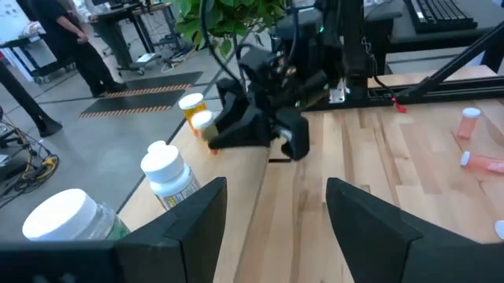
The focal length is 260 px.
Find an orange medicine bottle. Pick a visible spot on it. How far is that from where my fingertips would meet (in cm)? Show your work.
Where the fingertips would meet: at (277, 188), depth ≈ 11.0 cm
Orange medicine bottle: at (471, 113), depth ≈ 49.5 cm
Ahead = object depth - fingertip depth = 49.5 - 11.0 = 38.5 cm
Right of the fingertips ≈ 41.5 cm
Down from the fingertips ≈ -7.9 cm
Distance = sqrt(ahead^2 + right^2 + down^2) = sqrt(38.5^2 + 41.5^2 + (-7.9)^2) = 57.2 cm
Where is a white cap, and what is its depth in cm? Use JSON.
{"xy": [57, 221], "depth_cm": 20.0}
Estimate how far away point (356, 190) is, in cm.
9.0
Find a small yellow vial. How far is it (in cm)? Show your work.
Location: (191, 104)
Edge pixels: (185, 118), (206, 107)
Apparent size = sqrt((206 - 185)^2 + (118 - 107)^2) = 24 px
Real size ≈ 4.3 cm
Depth = focal length * real size / apparent size = 260 * 4.3 / 24 = 46.6 cm
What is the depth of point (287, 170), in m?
0.564
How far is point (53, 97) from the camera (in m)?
4.116
